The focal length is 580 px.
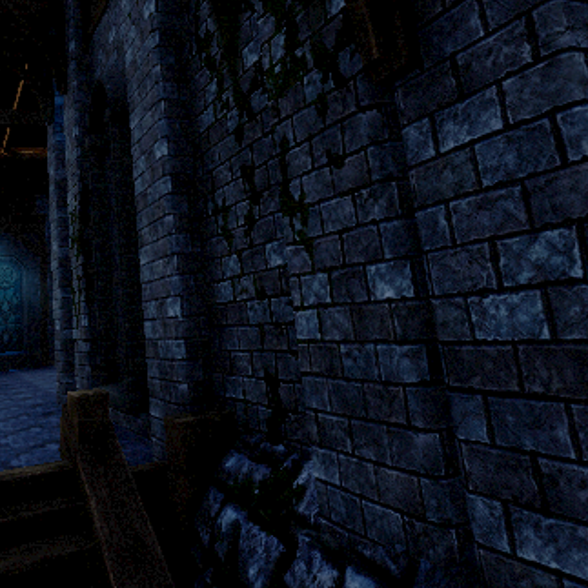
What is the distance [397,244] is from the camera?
2759mm

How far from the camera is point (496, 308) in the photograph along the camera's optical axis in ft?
7.67

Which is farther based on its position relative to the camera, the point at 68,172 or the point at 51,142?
the point at 51,142

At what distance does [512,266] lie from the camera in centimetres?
225

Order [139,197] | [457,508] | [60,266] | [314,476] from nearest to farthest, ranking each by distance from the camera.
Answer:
1. [457,508]
2. [314,476]
3. [139,197]
4. [60,266]

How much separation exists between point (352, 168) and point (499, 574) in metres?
1.73

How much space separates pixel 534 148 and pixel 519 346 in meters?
0.70

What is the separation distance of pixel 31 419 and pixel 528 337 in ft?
28.8

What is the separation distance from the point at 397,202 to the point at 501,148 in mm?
617

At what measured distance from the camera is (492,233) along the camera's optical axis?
230 centimetres

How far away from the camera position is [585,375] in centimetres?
210

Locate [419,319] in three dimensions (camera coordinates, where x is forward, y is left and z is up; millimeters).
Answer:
(2744, -529, -84)

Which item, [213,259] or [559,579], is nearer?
[559,579]

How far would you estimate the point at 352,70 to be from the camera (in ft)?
9.32

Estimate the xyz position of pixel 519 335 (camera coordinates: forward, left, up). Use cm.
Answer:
(227, -77, -12)

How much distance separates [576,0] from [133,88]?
4.83 m

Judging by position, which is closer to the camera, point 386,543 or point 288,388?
point 386,543

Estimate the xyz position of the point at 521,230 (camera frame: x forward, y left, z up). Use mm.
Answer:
(2200, -782, 247)

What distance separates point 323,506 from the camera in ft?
11.4

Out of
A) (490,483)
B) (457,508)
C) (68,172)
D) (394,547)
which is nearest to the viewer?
(490,483)

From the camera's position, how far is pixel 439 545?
9.03 ft

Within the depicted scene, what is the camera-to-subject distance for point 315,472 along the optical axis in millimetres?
3490

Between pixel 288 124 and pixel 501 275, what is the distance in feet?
5.28
